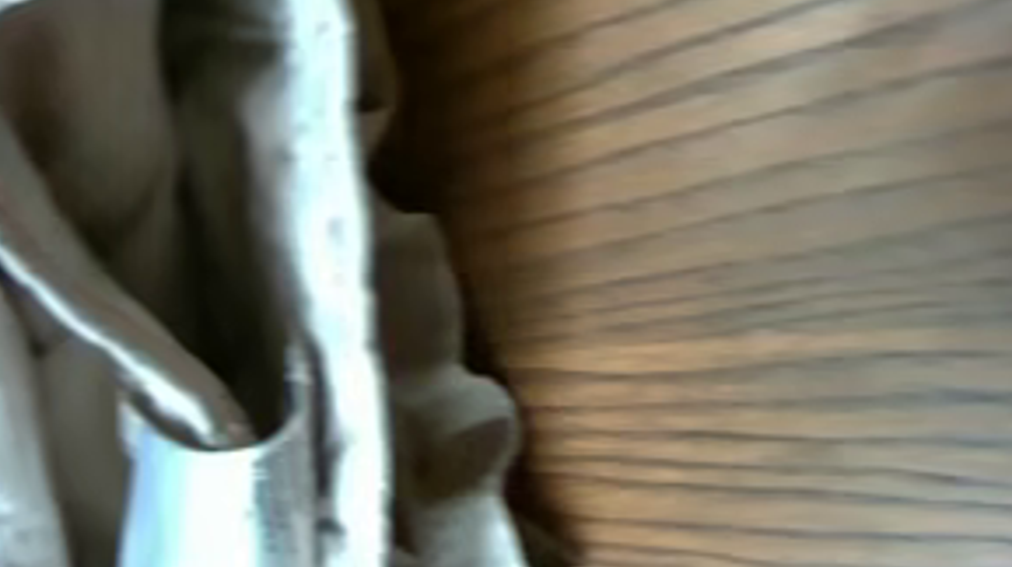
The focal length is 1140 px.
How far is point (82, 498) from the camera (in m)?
0.245
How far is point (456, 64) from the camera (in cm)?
24.7
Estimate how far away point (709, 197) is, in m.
0.228
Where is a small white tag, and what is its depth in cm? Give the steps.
Position in the image: (215, 540)
Edges: (128, 518), (314, 523)
Size in the image = √((314 - 128)² + (523 - 518)²) = 186 px
Actual size ≈ 3.6 cm
Depth = focal length × actual size / size in the image = 1140 × 3.6 / 186 = 22.1 cm
